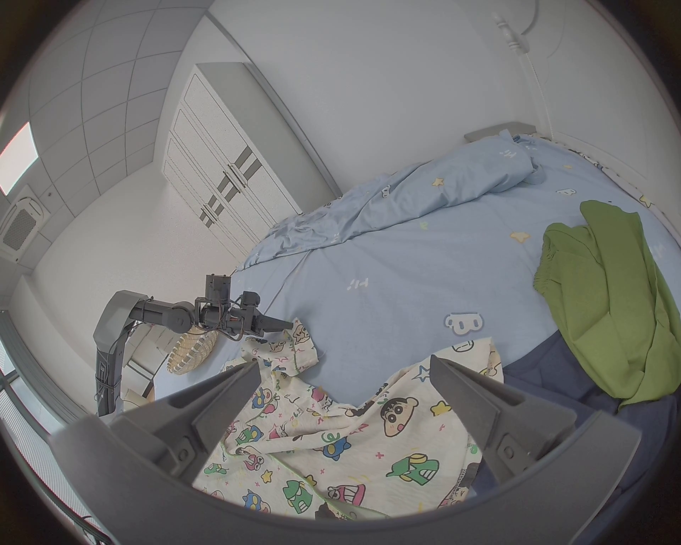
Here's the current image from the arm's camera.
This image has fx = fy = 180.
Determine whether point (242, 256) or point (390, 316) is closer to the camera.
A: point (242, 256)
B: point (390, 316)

B

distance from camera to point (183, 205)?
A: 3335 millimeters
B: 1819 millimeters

B

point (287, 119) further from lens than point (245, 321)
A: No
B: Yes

B

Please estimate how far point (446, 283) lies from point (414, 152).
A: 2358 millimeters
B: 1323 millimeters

B

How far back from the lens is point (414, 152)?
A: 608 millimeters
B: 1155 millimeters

B

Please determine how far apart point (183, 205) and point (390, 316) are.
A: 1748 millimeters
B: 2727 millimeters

B

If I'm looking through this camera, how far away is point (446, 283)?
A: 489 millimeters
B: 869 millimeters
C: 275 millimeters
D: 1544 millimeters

C

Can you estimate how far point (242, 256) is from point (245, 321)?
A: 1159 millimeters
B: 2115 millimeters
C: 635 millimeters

B

